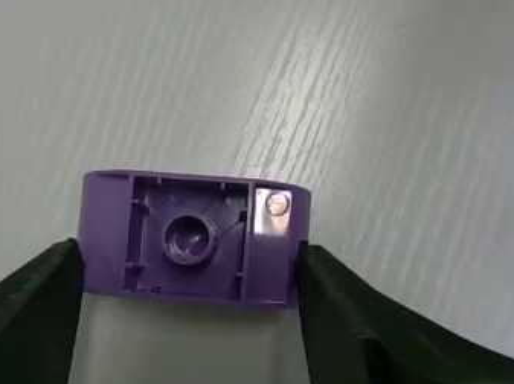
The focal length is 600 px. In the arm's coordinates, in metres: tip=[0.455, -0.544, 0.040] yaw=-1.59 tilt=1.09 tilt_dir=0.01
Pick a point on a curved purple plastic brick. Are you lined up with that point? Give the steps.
Curved purple plastic brick: at (160, 235)
Spot straight below the gripper: (189, 258)
Error right in the image ≈ -0.006 m
Error up in the image ≈ 0.005 m
Image right, in the arm's axes = (cos(yaw), sin(yaw)) = (cos(-1.59), sin(-1.59)) = (-0.019, -1.000)
Image up, in the arm's axes = (-sin(yaw), cos(yaw)) = (1.000, -0.019)
Move = error right · image right + error up · image up = -0.006 · (-0.019, -1.000) + 0.005 · (1.000, -0.019) = (0.005, 0.006) m
Target = tip + move = (0.455, -0.544) + (0.005, 0.006) = (0.460, -0.538) m
Length of the move = √(0.005² + 0.006²) = 0.008 m
Lined up (within 0.02 m)? 0.008 < 0.02, so yes
